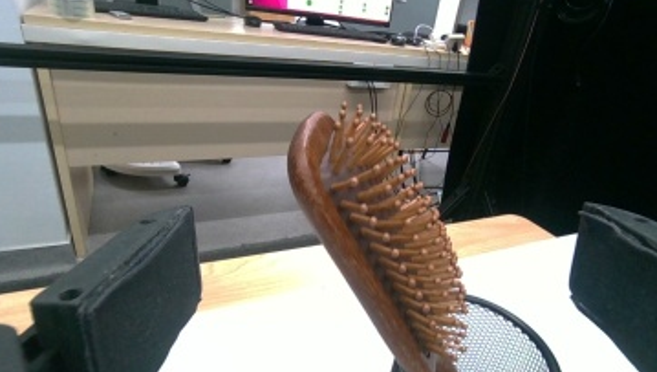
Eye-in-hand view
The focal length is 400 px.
<question>For the log: distance between the spot at column 317, row 147 and the spot at column 401, row 48?
[A] 273.4 cm
[B] 78.5 cm
[C] 146.5 cm
[D] 510.1 cm</question>
<answer>[C]</answer>
<question>Tell me the distance from the viewpoint to the spot at column 277, row 297.
[A] 36.9 cm
[B] 20.4 cm</question>
<answer>[A]</answer>
<question>How much is the distance from the spot at column 506, row 154 to the spot at column 277, row 297?
[A] 128.2 cm
[B] 60.3 cm</question>
<answer>[A]</answer>
